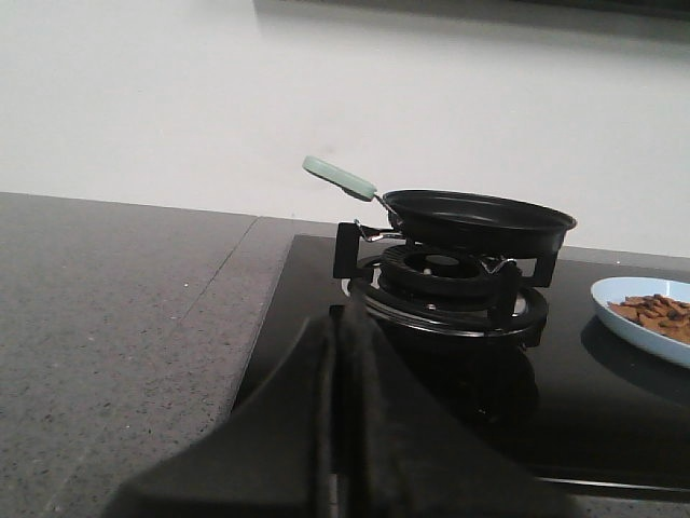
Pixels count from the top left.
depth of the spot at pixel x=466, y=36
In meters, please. 0.687 m
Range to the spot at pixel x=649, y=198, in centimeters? 74.5 cm
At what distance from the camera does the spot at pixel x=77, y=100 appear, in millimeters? 714 mm
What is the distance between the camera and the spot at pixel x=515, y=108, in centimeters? 71.1 cm
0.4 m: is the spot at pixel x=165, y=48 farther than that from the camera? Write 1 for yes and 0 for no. 1
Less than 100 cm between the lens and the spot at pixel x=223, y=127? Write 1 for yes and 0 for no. 1
